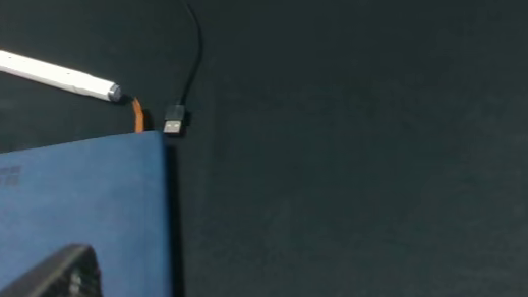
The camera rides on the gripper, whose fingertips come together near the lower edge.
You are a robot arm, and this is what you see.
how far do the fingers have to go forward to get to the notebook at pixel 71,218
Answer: Roughly 24.1 cm.
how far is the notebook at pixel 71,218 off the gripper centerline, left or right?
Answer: It's 15.6 cm to the left.
